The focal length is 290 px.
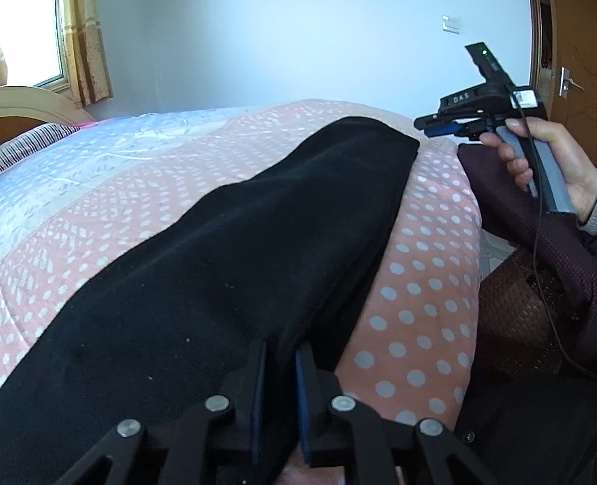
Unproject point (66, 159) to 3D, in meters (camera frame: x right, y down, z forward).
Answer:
(-0.602, -0.248, 0.556)

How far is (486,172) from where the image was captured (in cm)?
34.3

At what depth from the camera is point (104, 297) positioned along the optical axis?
147 mm

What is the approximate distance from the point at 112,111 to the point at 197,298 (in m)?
2.140

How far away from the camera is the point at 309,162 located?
10.70 inches

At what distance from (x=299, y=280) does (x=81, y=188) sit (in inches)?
15.94

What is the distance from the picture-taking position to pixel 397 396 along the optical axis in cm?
12.5

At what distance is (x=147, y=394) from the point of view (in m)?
0.107

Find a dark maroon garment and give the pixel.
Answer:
(567, 257)

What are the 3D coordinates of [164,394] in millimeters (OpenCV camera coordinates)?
(-61, 69, 108)

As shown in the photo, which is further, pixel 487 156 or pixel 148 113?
pixel 148 113

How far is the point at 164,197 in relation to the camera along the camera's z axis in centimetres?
27.3

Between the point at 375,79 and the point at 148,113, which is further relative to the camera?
the point at 148,113

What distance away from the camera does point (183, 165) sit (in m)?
0.354

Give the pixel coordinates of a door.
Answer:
[590, 49]

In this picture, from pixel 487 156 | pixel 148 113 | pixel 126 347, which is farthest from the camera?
pixel 148 113

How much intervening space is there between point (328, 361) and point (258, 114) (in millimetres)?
602

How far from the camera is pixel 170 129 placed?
23.82 inches

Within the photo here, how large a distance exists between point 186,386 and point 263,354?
4.5 cm
